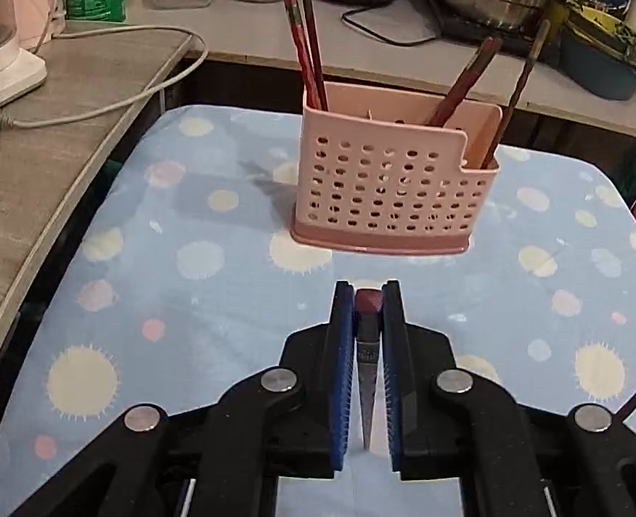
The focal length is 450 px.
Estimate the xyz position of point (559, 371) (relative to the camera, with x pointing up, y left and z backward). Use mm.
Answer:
(-113, -215, -360)

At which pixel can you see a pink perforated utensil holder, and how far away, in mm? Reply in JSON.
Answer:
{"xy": [387, 184], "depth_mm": 384}

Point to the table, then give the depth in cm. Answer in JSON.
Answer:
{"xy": [192, 287], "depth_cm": 39.0}

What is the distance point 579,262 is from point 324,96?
1.123ft

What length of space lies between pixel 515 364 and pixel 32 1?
0.76m

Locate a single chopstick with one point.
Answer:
(367,359)

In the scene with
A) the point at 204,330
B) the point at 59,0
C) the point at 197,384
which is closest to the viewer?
the point at 197,384

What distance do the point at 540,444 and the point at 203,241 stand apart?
15.39 inches

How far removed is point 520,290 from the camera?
0.42 m

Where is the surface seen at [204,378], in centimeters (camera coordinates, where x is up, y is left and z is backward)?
(-9.6, 8.9, -33.6)

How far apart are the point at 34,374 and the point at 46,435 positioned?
0.180ft

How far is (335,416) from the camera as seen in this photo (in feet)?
0.26

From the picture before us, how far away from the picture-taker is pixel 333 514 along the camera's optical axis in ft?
0.91

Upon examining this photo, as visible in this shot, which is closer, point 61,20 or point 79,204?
point 79,204

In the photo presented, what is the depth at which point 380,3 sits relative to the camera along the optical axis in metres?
0.87

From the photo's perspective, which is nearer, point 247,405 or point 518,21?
point 247,405

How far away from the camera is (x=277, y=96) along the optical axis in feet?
2.34

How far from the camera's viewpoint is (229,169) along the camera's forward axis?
1.638 ft

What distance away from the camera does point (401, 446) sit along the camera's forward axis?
7.3 centimetres

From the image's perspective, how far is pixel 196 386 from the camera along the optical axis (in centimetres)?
33.0

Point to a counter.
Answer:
(292, 41)
